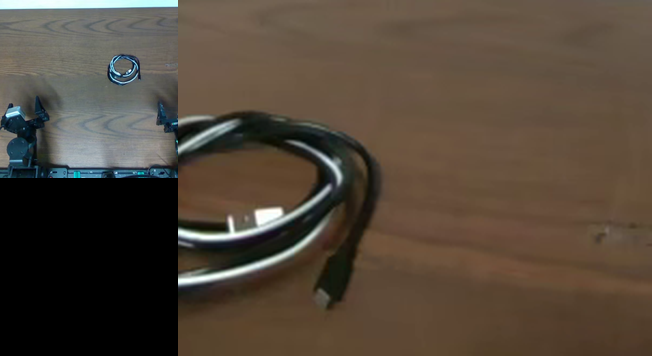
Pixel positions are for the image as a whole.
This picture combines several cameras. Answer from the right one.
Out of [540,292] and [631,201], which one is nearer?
[540,292]

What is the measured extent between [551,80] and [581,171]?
9.8 cm

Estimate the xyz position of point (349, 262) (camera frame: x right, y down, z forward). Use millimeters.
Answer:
(-30, 38, 333)

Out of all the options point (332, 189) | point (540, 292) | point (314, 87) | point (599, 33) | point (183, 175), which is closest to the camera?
point (540, 292)

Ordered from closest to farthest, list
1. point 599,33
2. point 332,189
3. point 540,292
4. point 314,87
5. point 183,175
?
point 540,292 → point 332,189 → point 183,175 → point 314,87 → point 599,33

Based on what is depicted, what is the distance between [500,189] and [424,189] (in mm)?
40

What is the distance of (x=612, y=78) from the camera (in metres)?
0.47

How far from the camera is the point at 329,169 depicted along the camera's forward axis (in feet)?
1.21

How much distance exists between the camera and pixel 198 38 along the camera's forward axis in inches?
20.11

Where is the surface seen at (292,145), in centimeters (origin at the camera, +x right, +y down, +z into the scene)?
(-6.7, -1.9, 39.5)

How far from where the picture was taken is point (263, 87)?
0.46 metres

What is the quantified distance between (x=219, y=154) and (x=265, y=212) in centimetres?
7.4

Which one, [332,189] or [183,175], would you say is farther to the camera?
[183,175]

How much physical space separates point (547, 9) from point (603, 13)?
45 millimetres

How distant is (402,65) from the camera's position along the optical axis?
48.1 cm

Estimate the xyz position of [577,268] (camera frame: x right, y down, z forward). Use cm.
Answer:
(7.7, 4.2, 33.1)

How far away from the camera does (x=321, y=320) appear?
310 millimetres

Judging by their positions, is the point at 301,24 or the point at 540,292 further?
the point at 301,24

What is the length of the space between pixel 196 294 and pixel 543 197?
0.579 ft

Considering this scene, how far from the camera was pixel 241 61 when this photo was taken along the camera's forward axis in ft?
1.59

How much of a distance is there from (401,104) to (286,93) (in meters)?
0.07

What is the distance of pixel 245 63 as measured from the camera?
0.48 meters

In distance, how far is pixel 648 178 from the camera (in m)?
0.38
